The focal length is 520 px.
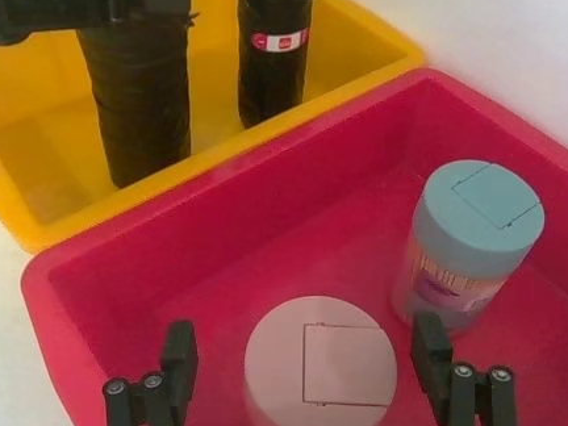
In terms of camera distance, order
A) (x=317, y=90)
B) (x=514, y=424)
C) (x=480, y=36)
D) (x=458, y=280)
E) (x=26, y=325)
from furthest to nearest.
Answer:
1. (x=317, y=90)
2. (x=480, y=36)
3. (x=26, y=325)
4. (x=458, y=280)
5. (x=514, y=424)

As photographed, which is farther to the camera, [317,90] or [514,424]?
[317,90]

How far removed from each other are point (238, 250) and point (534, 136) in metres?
0.16

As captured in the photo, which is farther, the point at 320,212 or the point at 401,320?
the point at 320,212

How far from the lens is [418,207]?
21.6cm

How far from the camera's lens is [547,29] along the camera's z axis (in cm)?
24.8

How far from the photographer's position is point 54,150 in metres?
0.33

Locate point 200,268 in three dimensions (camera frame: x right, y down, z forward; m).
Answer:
(-0.042, 0.028, 0.260)

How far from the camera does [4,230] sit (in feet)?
0.94

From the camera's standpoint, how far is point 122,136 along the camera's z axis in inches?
10.17

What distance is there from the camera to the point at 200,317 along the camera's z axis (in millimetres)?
258

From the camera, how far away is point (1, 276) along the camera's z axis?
0.881 feet

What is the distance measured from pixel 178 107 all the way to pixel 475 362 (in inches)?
7.55

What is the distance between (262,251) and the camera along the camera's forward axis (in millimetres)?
284

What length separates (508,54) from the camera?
270 mm

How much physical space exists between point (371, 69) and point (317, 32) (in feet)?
0.17

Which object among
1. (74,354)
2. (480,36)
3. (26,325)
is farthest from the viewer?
(480,36)

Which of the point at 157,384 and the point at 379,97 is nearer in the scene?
the point at 157,384

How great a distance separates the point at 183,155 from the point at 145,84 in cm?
5.6

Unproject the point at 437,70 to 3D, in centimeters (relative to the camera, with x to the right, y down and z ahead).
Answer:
(8.6, -8.0, 28.9)

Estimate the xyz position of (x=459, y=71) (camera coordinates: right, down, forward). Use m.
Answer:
(0.101, -0.082, 0.298)

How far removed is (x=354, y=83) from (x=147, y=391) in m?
0.19

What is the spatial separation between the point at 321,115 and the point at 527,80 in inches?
4.33
